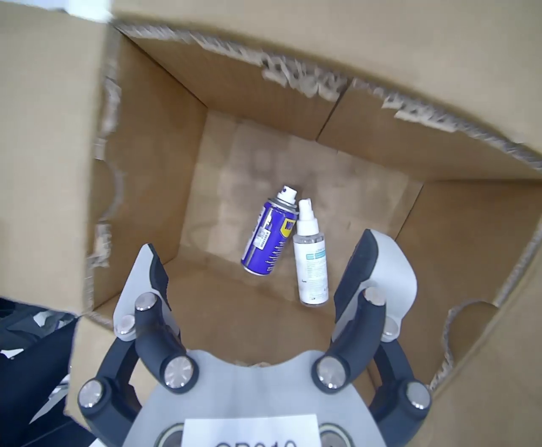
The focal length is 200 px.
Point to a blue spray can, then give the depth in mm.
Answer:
(271, 233), 249 mm

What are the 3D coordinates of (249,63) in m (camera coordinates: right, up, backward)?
(-0.009, 0.100, -0.124)

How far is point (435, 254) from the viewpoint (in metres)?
0.195

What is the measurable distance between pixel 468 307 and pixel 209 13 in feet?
0.850

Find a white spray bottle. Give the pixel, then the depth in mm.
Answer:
(311,263), 254 mm

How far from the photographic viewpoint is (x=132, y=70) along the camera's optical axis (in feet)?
0.476

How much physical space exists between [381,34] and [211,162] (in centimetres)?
22.9

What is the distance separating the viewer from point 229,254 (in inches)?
12.14

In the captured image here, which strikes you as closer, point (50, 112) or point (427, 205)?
point (50, 112)

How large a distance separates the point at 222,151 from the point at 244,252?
139 mm

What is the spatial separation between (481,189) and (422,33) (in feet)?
0.477

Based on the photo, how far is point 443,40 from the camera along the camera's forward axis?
0.090 meters

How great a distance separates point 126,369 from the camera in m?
0.074

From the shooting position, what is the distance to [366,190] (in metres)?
0.259

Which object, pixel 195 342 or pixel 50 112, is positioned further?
pixel 195 342

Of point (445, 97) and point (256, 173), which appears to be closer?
point (445, 97)

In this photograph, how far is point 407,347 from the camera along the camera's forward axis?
0.196 m

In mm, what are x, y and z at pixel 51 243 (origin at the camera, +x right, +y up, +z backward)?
(-163, -15, -151)

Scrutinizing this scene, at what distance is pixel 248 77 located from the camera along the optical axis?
0.473 feet
